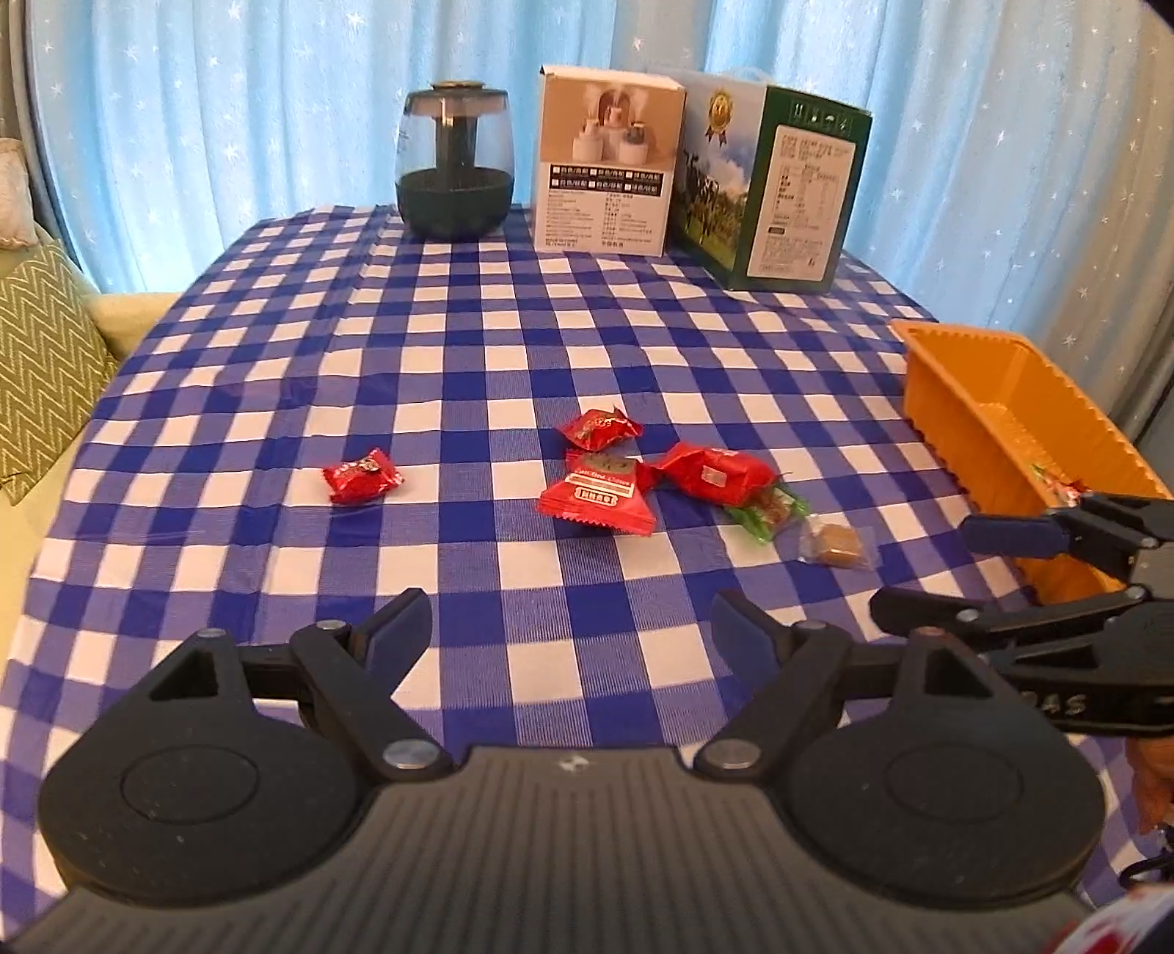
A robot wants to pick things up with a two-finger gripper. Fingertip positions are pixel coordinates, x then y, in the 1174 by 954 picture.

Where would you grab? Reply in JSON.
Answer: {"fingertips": [[514, 537], [653, 495]]}

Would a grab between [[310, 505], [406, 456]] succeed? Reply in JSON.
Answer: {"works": true}

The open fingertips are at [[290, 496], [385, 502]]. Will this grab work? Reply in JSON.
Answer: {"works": false, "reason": "slips"}

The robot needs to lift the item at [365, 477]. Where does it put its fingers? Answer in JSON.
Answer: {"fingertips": [[314, 519], [404, 451]]}

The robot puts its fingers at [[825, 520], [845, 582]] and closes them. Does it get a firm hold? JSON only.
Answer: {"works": true}

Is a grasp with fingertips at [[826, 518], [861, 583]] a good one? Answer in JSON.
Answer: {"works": true}

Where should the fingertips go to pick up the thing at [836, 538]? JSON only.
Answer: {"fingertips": [[825, 519], [846, 583]]}

